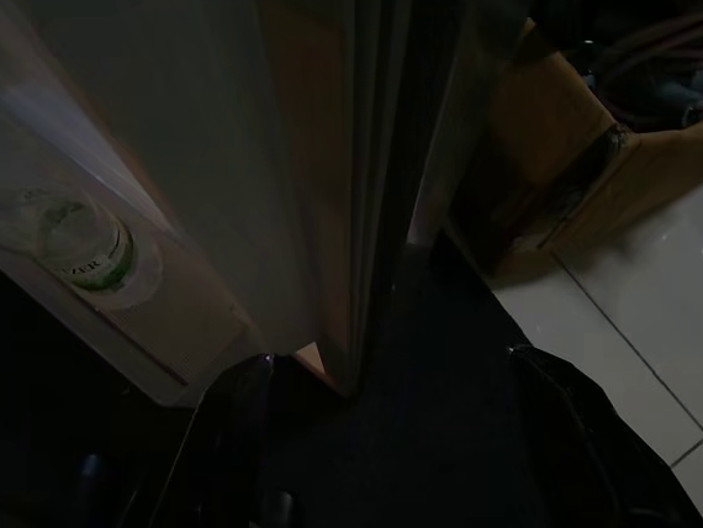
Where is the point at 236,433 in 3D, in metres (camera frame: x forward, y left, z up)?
(0.081, 0.019, -0.028)

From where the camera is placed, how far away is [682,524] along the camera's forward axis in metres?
0.06

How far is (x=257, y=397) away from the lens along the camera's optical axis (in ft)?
0.31

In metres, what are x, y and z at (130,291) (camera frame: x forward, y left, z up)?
(0.221, 0.100, -0.013)

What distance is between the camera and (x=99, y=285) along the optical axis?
0.688 ft

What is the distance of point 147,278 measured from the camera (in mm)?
224

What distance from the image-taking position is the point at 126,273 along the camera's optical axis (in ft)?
0.70

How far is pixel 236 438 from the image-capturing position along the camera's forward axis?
0.08 m

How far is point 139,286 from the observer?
22.3 cm

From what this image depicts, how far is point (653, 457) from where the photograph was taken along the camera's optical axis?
72 millimetres

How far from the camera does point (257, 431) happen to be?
96mm
